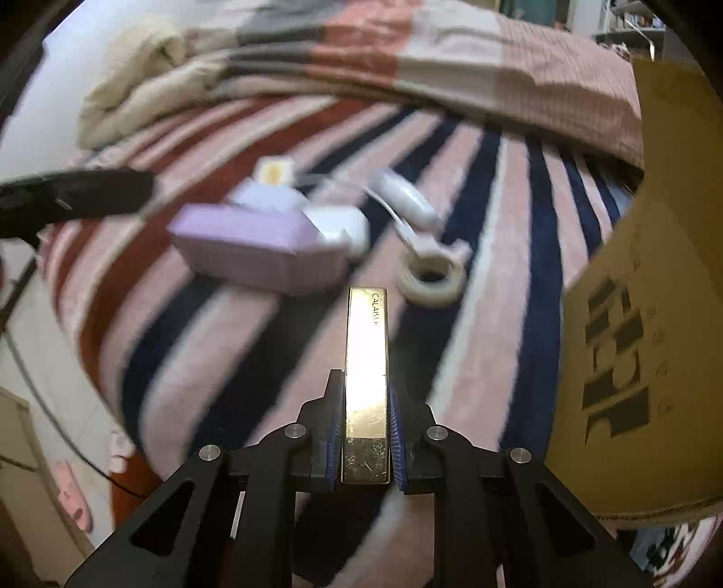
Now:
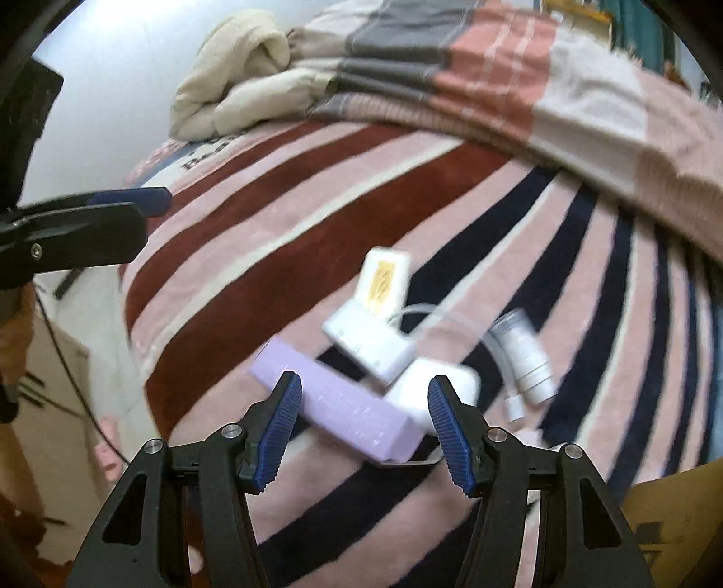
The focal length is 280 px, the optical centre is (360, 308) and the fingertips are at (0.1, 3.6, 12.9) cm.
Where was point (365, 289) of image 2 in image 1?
[260, 177]
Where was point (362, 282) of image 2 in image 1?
[256, 174]
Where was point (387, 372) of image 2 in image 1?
[287, 210]
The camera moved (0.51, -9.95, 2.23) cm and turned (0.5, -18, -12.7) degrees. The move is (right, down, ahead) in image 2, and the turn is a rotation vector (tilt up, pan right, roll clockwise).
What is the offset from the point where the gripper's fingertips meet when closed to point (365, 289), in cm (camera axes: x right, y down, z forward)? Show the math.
Match in image 1: (260, 177)
Lens distortion: too large to triangulate
Estimated depth ≈ 19.1 cm
Right of the camera = (x - centre x) * depth / focal length = (365 - 360) * 19.1 / 280 = 0.3 cm
Down from the camera = (y - centre y) * depth / focal length = (289 - 308) * 19.1 / 280 = -1.3 cm
Offset = (right, down, depth) - fingertips = (0.3, -1.3, 19.1) - (0.1, 3.6, 12.9) = (0.2, -4.9, 6.2) cm
Would the fingertips close on that exact spot? no
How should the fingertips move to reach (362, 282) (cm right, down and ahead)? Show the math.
Match in image 1: (256, 174)
Lens distortion: too large to triangulate
Estimated depth ≈ 19.4 cm
Right of the camera = (x - centre x) * depth / focal length = (362 - 360) * 19.4 / 280 = 0.1 cm
Down from the camera = (y - centre y) * depth / focal length = (282 - 308) * 19.4 / 280 = -1.8 cm
Offset = (right, down, depth) - fingertips = (0.1, -1.8, 19.4) - (0.1, 3.6, 12.9) = (0.0, -5.4, 6.5) cm
Would the fingertips close on that exact spot? no
